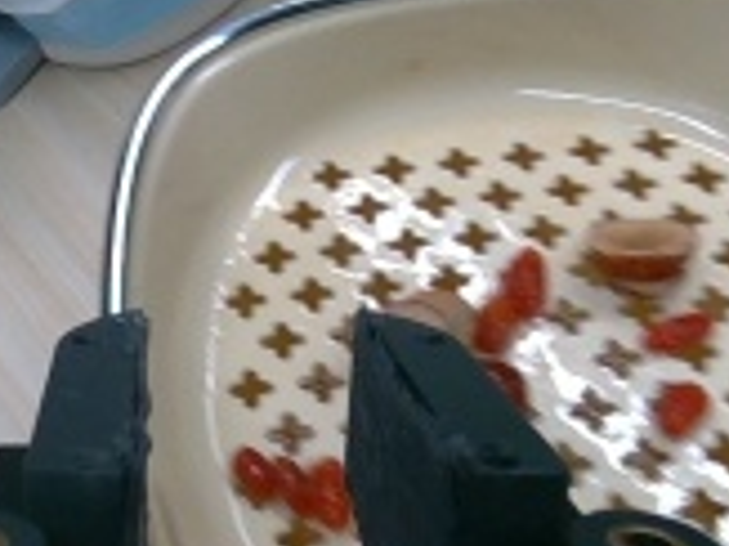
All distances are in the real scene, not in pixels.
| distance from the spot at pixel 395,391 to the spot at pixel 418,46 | 4.8 inches |
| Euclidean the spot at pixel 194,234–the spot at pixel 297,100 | 1.4 inches |
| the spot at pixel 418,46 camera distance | 7.9 inches |
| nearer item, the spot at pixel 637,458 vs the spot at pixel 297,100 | the spot at pixel 637,458 |
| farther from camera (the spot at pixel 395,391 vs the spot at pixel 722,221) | the spot at pixel 722,221 |
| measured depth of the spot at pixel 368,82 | 7.9 inches |
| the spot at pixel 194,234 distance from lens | 7.2 inches |
